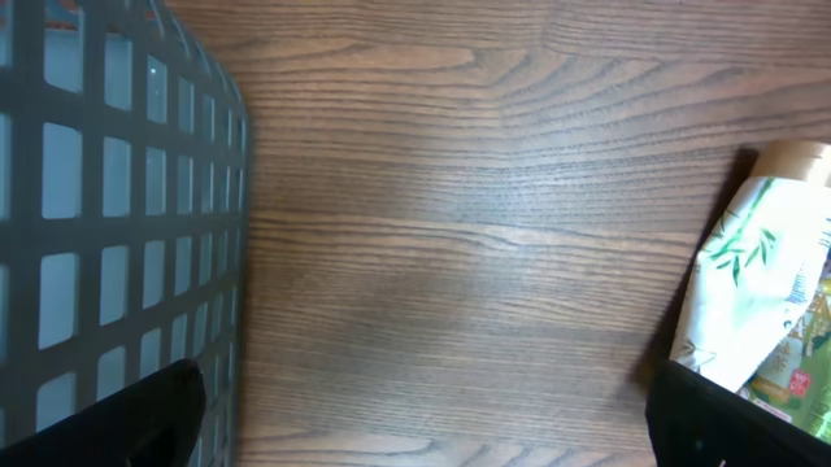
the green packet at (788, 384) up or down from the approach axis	Down.
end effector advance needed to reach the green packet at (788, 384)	129 millimeters.
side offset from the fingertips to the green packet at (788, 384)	Right 239 millimeters.
